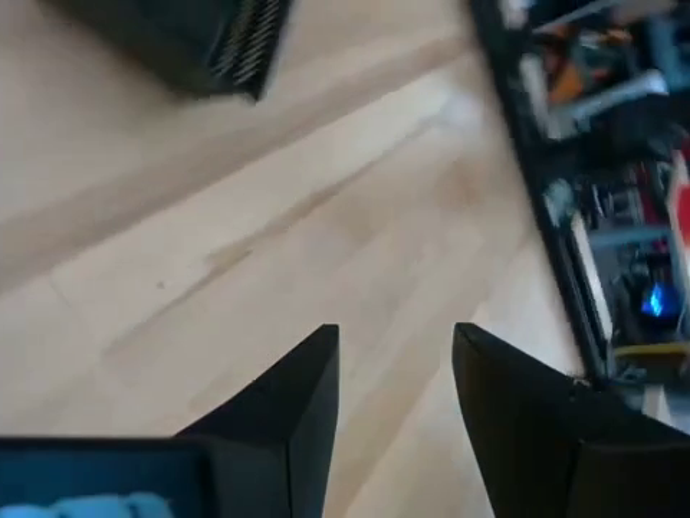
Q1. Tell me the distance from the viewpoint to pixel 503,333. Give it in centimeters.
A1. 51.2 centimeters.

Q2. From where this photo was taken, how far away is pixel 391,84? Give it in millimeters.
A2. 415 millimeters.

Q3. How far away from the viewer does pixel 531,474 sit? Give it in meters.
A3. 0.069 meters.

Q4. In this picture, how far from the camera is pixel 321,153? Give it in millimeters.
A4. 339 millimeters.

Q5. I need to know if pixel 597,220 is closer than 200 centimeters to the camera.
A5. No.

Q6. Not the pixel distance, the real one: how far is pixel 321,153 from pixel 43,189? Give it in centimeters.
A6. 18.2 centimeters.

